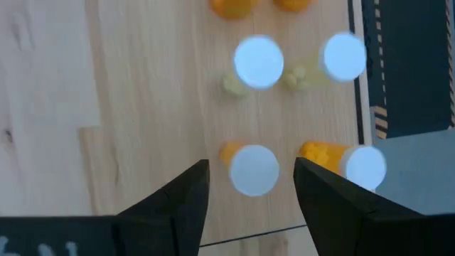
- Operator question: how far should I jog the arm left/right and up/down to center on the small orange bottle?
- 0.1 centimetres to the right and 0.4 centimetres down
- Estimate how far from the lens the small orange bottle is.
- 11.6 centimetres
